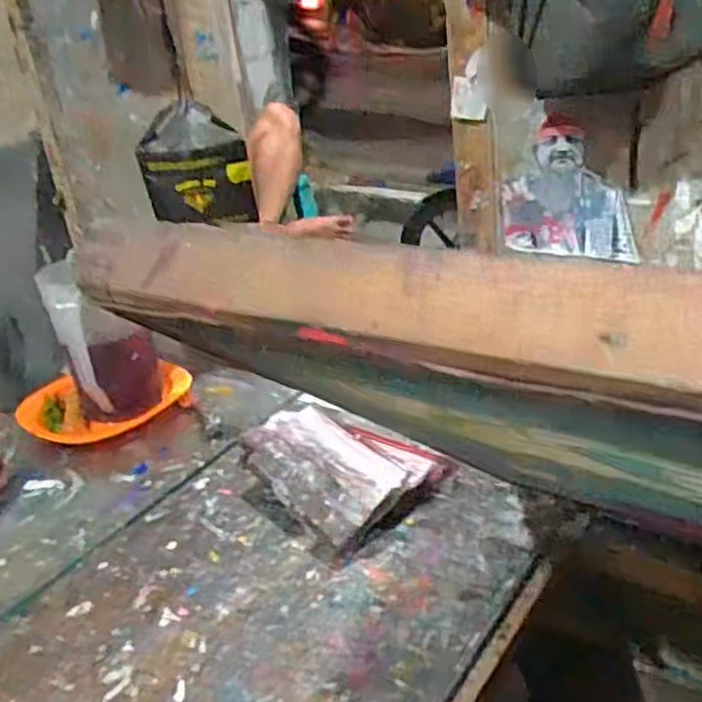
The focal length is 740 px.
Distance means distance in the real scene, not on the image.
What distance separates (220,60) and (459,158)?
0.45m

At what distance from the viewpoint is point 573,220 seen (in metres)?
0.77

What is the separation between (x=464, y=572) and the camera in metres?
0.72

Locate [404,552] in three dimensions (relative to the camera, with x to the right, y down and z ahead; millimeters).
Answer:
(54, 206, 751)

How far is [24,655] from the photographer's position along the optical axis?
0.70 m

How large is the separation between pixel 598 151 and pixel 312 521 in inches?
18.80

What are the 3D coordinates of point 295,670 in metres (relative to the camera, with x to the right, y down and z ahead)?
(-0.048, 0.277, 0.638)

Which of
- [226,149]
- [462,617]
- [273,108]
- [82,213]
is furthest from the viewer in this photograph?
[273,108]

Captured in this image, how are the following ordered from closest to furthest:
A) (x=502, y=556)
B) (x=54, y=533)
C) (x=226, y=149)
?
(x=502, y=556)
(x=54, y=533)
(x=226, y=149)

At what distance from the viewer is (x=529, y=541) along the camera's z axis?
742mm

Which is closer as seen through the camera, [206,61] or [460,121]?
[460,121]

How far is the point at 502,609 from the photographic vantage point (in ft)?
2.21

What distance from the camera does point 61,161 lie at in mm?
1257

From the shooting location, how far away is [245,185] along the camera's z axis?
40.17 inches

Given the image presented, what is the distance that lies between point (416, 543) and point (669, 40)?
510mm

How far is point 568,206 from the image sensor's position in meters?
0.77

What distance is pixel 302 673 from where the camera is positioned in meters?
0.63

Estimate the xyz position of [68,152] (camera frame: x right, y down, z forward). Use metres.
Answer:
(-0.474, -0.332, 1.233)

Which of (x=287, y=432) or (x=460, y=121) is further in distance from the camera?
(x=287, y=432)

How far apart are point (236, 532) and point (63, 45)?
815mm

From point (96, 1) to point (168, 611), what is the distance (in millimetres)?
823

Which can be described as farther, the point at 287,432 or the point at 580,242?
the point at 287,432

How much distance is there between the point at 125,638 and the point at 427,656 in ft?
0.94
